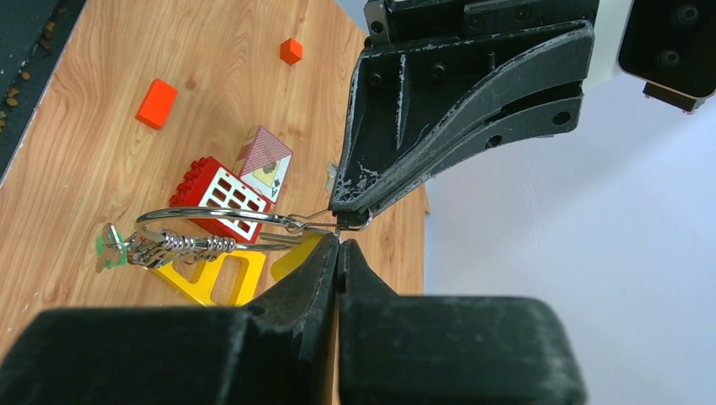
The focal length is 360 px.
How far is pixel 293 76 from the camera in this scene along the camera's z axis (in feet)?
1.887

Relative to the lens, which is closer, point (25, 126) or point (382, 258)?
point (25, 126)

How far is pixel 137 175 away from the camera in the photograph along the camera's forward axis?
0.364 metres

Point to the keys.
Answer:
(107,245)

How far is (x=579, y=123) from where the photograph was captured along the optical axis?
2.423 ft

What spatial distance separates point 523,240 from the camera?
723 millimetres

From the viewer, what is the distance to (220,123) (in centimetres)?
45.3

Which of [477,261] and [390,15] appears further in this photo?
[477,261]

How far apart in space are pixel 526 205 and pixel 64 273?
0.747 m

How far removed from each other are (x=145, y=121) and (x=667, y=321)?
2.533ft

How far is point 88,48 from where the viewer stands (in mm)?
347

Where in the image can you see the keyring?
(221, 218)

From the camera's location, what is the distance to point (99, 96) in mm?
348

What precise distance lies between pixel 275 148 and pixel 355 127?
1.141ft

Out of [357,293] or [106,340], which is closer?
[106,340]

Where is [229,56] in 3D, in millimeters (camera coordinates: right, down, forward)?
(-167, -192, 480)

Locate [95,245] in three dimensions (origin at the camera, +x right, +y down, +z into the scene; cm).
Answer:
(-23.4, 4.0, 32.5)

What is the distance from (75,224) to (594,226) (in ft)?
2.510

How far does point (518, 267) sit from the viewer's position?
711 millimetres

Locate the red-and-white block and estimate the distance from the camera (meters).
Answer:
[221,190], 0.399 meters
